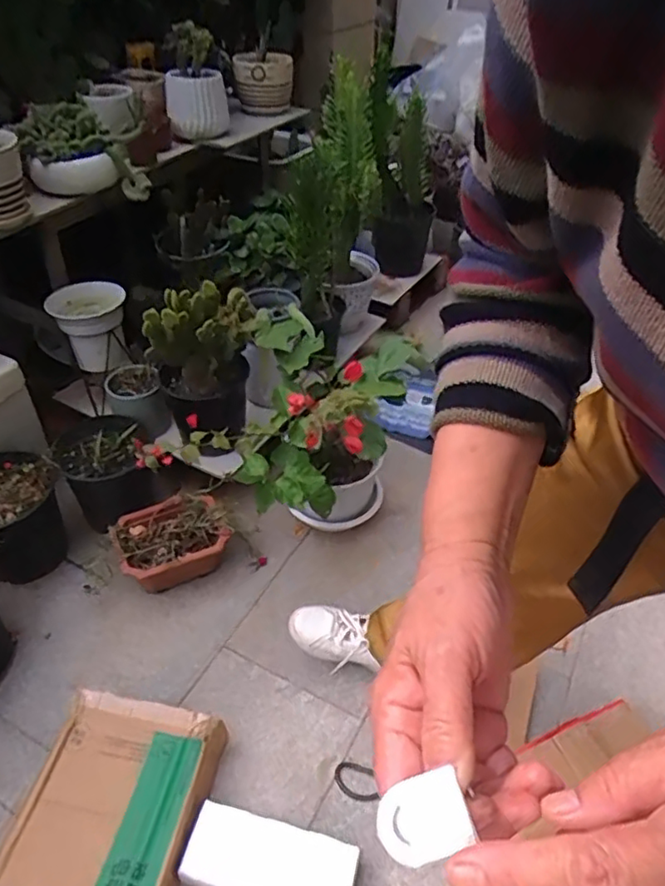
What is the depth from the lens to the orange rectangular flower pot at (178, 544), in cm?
130.5
